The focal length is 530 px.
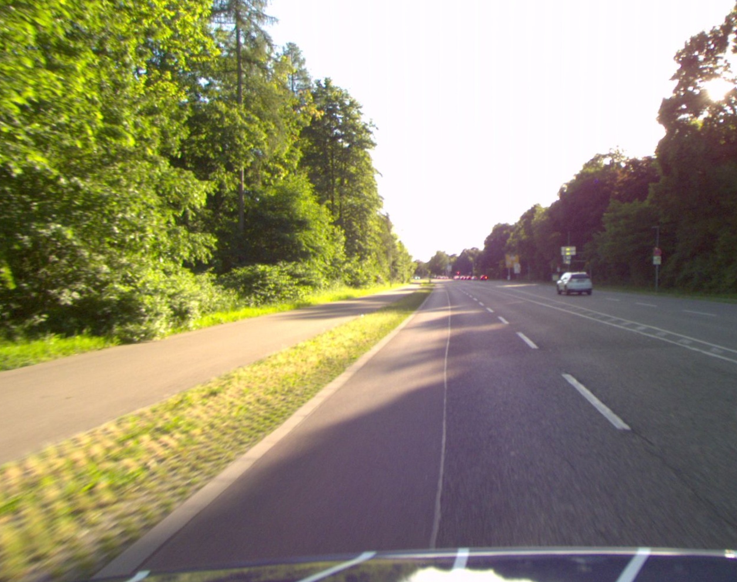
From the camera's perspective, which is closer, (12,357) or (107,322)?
(12,357)

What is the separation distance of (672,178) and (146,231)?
3188 cm

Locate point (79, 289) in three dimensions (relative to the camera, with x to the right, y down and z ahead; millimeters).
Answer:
(-6178, -45, 13219)

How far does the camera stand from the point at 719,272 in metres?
31.5

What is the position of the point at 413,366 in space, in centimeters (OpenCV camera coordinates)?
(94, 141, 1010)

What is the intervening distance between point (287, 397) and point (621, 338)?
8.71 metres

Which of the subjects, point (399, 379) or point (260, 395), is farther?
point (399, 379)

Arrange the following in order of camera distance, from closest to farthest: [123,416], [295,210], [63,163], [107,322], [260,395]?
[123,416], [260,395], [107,322], [63,163], [295,210]

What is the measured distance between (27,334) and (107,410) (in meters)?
6.41

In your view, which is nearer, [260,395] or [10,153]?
[260,395]

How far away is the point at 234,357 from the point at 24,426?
5220 mm

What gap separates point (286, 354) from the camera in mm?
11932

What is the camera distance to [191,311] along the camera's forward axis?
1635cm

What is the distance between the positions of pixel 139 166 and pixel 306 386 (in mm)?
8402

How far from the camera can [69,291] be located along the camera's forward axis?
14.9m

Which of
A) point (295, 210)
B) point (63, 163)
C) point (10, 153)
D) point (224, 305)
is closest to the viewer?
point (10, 153)

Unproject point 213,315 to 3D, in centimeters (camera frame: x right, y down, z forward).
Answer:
(-520, 85, 2027)

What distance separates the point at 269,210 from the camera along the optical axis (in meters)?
32.3

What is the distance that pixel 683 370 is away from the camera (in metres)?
8.18

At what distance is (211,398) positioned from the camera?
8020mm

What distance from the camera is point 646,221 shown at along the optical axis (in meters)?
41.8

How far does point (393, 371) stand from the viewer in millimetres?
9649

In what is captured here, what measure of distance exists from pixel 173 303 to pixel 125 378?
7158 millimetres
